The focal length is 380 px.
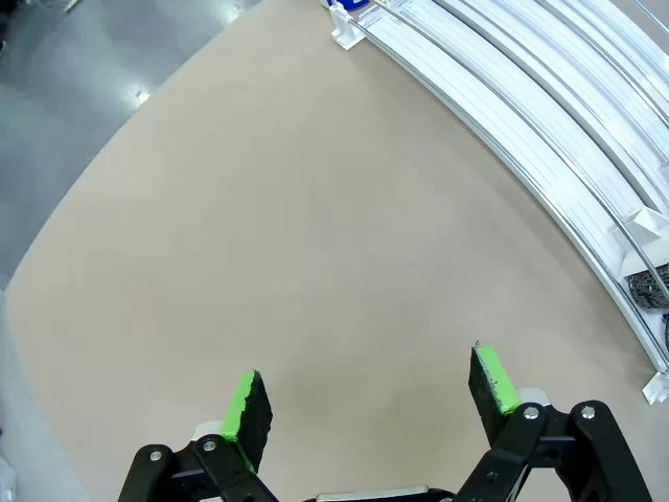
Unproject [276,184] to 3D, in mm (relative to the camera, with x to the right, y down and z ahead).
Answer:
(-42, -52, 270)

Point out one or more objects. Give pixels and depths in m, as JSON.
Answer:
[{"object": "white three-lane rack", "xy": [544, 126], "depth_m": 0.227}]

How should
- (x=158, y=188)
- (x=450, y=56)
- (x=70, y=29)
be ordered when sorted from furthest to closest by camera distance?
(x=70, y=29)
(x=158, y=188)
(x=450, y=56)

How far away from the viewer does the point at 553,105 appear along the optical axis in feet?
0.74

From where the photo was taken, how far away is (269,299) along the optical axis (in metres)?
0.26

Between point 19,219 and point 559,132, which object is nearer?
point 559,132

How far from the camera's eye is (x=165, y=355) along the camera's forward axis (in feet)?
0.90

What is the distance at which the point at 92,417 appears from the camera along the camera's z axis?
288 mm

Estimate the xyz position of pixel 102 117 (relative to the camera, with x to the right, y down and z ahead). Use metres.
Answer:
(-1.098, -0.657, 1.486)

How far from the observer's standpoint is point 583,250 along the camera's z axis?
0.21 meters

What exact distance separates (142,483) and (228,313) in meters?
0.19

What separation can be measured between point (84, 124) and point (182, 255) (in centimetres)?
178.6

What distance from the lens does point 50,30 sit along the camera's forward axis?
1.76 meters

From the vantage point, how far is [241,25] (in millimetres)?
297

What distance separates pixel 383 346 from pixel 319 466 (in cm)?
10.0

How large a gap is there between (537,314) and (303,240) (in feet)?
0.55

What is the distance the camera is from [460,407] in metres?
0.23

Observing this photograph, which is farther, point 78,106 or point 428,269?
point 78,106
